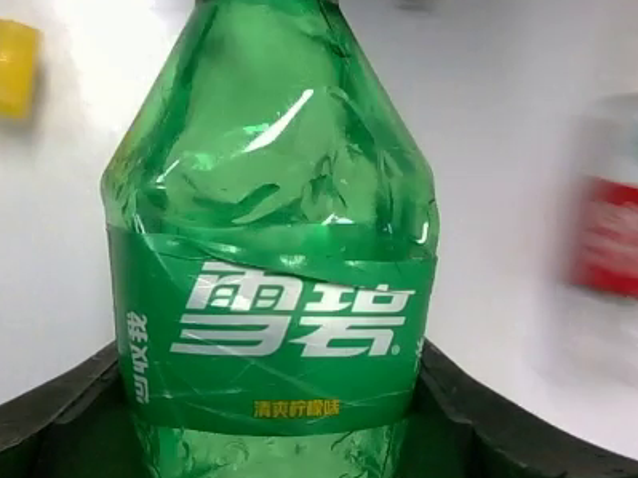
pixel (96,400) distance to camera (inches): 3.7
the white-lettered green label located at (272,307)/pixel (610,16) closer to camera: white-lettered green label located at (272,307)
depth at pixel (291,119) (inches): 3.4
distance camera to pixel (279,403) (inches): 3.5
distance camera to pixel (485,424) (inches): 3.4
pixel (96,400) / the white-lettered green label located at (272,307) distance (inches): 1.3
